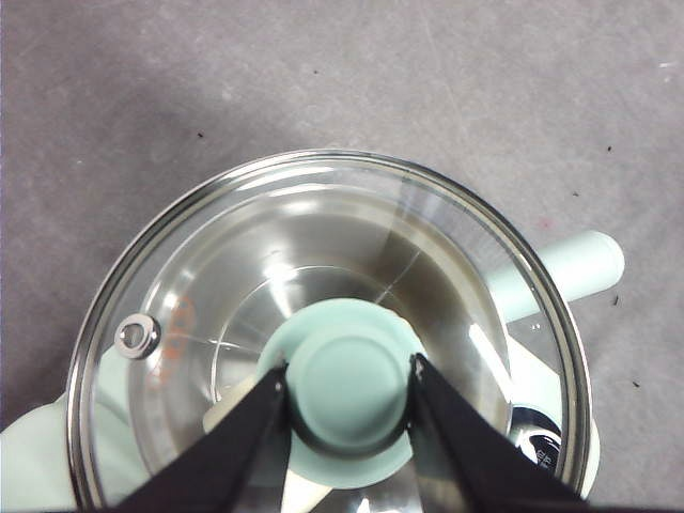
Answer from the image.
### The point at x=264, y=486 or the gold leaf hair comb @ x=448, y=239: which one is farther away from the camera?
I don't see any gold leaf hair comb in this image.

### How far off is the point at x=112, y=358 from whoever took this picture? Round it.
15 cm.

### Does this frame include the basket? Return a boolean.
False

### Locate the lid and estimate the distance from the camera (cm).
x=322, y=246, 18 cm

